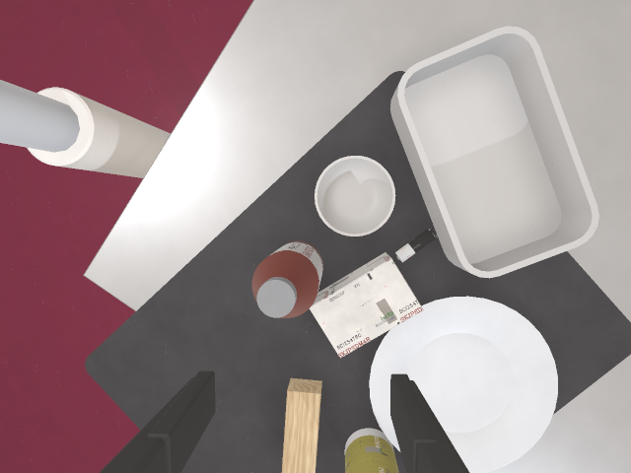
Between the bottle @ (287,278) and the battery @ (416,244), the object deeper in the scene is the battery.
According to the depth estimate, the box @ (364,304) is 40.9 cm from the camera.
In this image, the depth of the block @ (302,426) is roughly 44.4 cm.
